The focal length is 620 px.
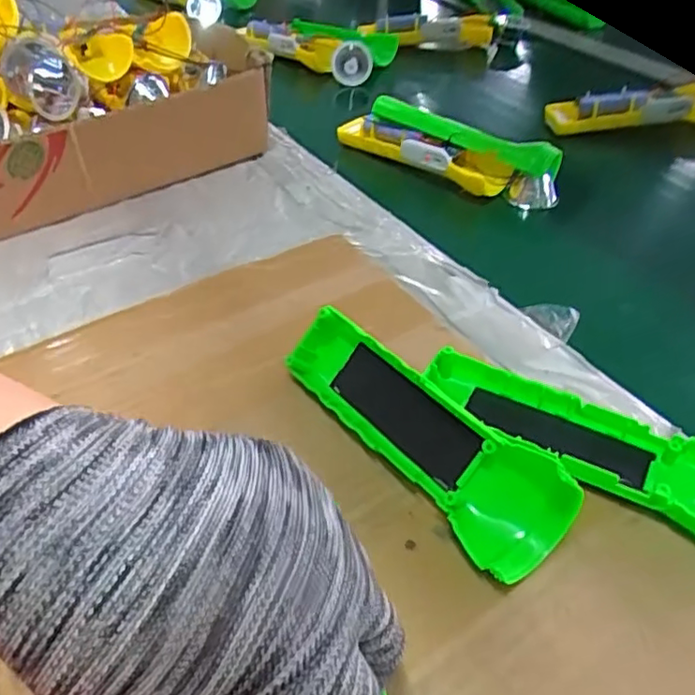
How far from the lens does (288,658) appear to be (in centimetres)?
14.6

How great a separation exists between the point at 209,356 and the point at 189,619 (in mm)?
229

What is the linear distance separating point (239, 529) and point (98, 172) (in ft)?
1.334

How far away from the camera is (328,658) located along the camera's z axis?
0.154 metres

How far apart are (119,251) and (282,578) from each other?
0.354 meters

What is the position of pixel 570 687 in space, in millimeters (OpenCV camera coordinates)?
(83, 126, 231)

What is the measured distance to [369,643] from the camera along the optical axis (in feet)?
0.587

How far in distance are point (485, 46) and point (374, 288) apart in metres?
0.486

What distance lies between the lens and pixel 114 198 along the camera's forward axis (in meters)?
0.502

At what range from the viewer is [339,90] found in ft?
2.251

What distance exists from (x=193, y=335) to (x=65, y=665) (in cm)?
24.3

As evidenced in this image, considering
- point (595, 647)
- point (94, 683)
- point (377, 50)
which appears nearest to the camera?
point (94, 683)

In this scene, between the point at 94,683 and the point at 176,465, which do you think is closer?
the point at 94,683

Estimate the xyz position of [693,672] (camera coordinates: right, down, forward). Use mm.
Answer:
(131, 123, 236)

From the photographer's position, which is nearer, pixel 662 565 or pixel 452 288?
pixel 662 565

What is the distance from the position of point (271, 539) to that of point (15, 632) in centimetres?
6.2

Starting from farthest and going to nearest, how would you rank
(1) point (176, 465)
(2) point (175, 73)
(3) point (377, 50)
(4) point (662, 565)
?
(3) point (377, 50)
(2) point (175, 73)
(4) point (662, 565)
(1) point (176, 465)

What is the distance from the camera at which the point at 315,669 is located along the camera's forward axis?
151 mm

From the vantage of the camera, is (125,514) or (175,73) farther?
(175,73)

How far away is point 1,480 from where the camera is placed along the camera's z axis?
0.514 ft

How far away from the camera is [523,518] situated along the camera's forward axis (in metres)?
0.267

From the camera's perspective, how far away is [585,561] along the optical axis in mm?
267

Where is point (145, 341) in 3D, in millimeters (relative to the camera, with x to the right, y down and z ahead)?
(-120, -4, 370)
